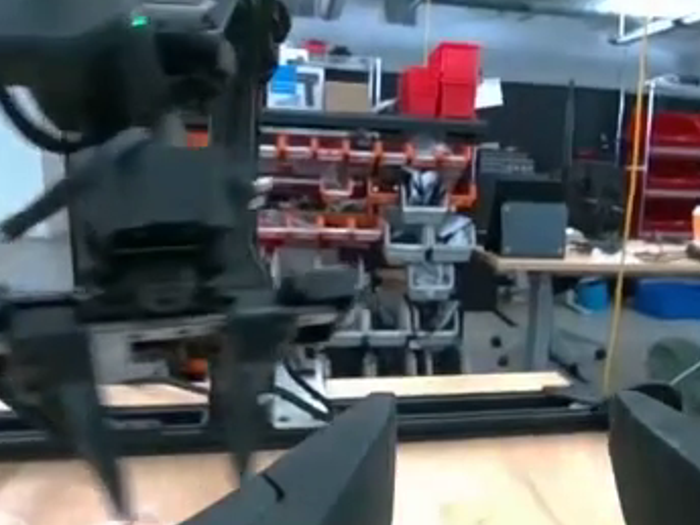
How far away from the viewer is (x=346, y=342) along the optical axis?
7.137 ft

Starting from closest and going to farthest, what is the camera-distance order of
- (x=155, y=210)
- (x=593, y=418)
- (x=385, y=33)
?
(x=155, y=210) < (x=593, y=418) < (x=385, y=33)

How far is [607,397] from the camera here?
654 millimetres

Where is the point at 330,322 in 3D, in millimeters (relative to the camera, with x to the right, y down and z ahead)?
(-8, 30, 333)

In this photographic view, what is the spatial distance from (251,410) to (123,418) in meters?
0.39

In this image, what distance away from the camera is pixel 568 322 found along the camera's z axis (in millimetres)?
3714

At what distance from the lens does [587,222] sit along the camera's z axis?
2474 millimetres

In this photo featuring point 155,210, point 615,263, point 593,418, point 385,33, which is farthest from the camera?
point 385,33

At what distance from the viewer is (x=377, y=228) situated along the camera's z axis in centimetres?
218.0

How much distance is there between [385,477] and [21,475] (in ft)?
1.85

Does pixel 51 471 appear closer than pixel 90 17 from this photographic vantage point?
No

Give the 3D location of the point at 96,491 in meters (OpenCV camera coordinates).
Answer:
(-0.197, 0.181, 0.534)

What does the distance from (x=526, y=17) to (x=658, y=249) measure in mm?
3074

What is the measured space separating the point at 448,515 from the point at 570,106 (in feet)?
15.28

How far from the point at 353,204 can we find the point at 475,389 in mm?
1506

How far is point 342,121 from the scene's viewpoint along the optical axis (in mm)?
2130

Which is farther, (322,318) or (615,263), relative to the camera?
(615,263)

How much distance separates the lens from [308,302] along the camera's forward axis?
0.31 metres

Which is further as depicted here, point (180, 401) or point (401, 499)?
point (180, 401)

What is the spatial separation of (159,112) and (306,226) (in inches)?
72.80

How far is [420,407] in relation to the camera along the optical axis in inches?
25.97

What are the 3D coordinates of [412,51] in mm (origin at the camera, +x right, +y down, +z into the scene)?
(485, -1576, 5005)

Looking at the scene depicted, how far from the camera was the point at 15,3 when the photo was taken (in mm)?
271
